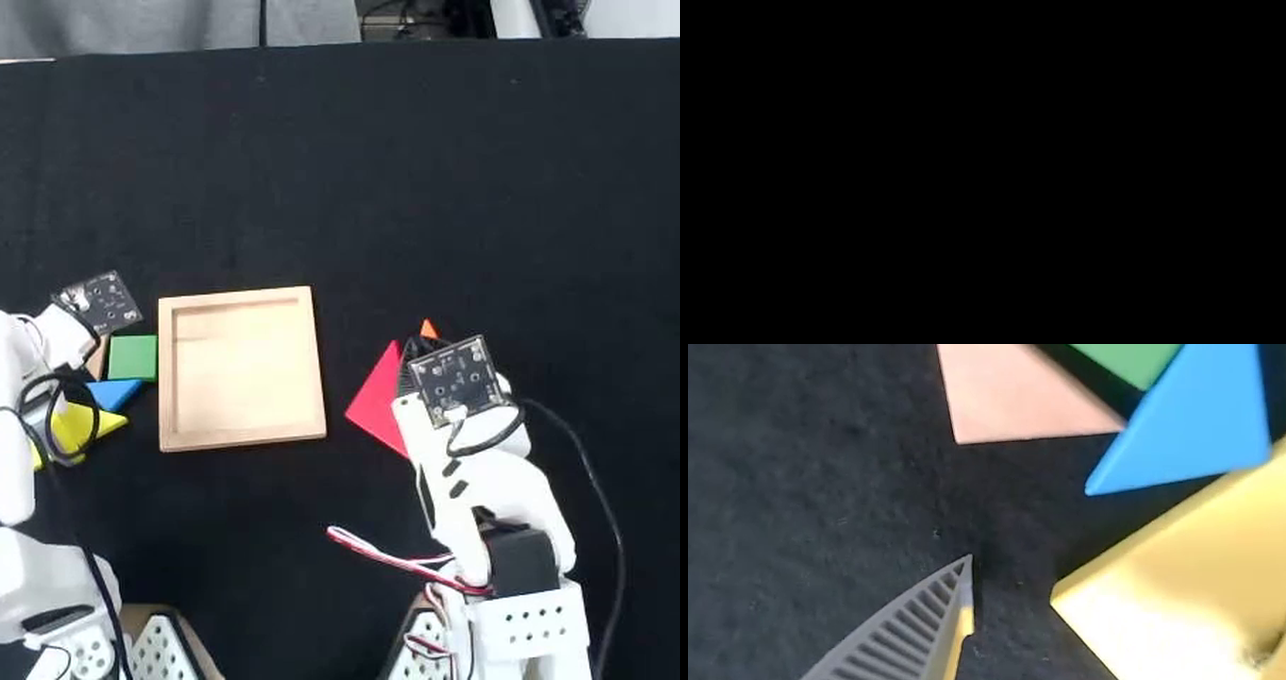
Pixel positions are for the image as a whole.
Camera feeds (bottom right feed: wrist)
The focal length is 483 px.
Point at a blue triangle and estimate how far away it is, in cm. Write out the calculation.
Pixel: (1196, 419)
Opposite edges: (1161, 375), (1269, 453)
Size in pixels = sqrt((1269 - 1161)^2 + (453 - 375)^2) = 133 px
Real size: about 2.6 cm
Depth = focal length * real size / size in pixels = 483 * 2.6 / 133 = 9.4 cm
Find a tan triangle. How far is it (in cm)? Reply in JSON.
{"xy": [993, 381], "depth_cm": 10.3}
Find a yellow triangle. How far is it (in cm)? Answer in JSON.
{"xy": [1206, 589], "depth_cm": 11.0}
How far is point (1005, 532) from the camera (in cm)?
12.2
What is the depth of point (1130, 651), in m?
0.120
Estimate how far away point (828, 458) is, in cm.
12.3
